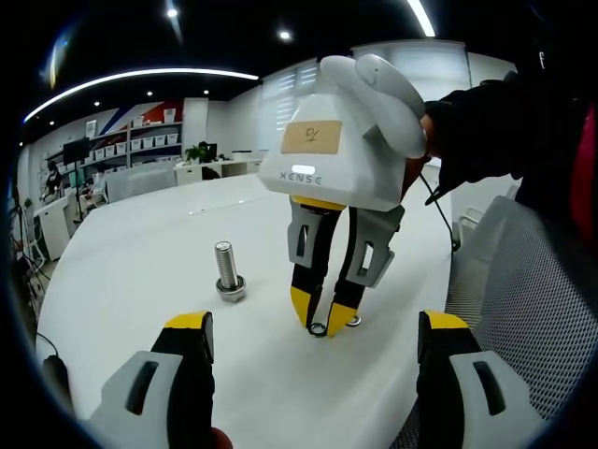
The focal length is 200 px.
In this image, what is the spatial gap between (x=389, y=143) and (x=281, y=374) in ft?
0.561

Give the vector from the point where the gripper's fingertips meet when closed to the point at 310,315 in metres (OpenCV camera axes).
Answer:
(-0.003, 0.023, 0.057)

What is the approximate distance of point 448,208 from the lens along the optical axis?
699 mm

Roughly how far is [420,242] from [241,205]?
493mm

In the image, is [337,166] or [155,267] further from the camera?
[155,267]

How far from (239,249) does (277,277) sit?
0.104 m

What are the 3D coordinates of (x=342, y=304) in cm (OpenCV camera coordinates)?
(2.6, 6.0, 14.9)

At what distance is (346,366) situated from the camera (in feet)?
0.450

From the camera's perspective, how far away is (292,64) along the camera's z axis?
286.9cm

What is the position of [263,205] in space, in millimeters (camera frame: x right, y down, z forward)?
(-139, -70, 573)

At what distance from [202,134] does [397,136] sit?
5.995 meters

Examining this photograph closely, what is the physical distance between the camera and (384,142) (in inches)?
2.94

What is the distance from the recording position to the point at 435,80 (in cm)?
151.8

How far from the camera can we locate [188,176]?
2347 millimetres

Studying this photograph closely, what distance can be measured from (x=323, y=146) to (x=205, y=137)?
19.602 ft

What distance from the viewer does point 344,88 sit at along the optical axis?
0.065 meters

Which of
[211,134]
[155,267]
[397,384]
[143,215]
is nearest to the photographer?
[397,384]

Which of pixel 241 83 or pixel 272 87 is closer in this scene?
pixel 272 87

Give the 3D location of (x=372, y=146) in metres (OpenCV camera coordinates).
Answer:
(0.025, -0.033, 0.071)

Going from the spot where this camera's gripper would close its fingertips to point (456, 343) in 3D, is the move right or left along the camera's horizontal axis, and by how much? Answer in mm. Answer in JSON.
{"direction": "right", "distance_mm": 64}

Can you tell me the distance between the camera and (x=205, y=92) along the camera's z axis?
12.884ft

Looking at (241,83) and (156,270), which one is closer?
(156,270)

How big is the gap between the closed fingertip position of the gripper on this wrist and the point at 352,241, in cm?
6.3

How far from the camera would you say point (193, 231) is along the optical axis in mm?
374

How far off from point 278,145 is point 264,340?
164mm

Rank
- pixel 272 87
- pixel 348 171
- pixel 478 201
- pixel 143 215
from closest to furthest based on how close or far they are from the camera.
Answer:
pixel 348 171 < pixel 143 215 < pixel 478 201 < pixel 272 87

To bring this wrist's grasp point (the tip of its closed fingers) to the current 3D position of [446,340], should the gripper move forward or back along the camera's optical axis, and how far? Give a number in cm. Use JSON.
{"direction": "back", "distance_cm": 5.1}
